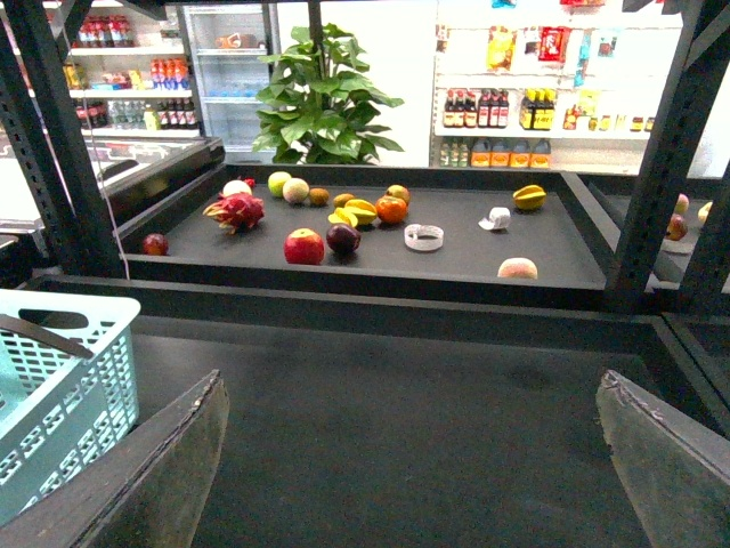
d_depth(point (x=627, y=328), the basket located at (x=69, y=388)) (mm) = 263
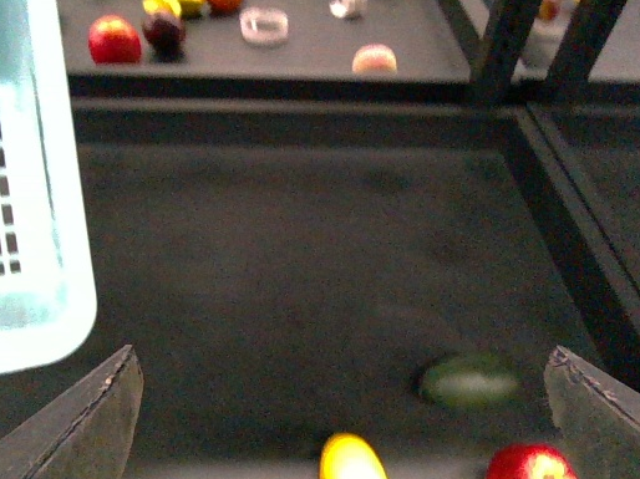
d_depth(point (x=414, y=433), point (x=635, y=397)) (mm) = 404
